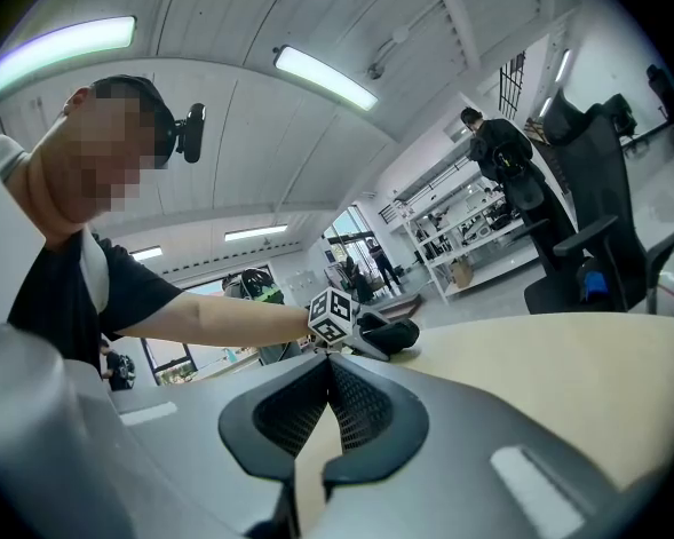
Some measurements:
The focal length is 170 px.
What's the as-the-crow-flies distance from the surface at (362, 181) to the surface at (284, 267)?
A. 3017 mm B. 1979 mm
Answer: A.
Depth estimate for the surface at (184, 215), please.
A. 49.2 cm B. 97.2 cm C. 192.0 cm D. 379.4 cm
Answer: C.
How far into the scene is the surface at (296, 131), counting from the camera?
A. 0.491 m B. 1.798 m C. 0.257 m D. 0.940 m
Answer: B.
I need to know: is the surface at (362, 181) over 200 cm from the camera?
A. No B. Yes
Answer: B.
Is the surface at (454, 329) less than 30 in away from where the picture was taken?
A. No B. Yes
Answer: B.
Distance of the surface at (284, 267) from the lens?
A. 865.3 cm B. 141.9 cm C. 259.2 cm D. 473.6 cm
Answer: D.
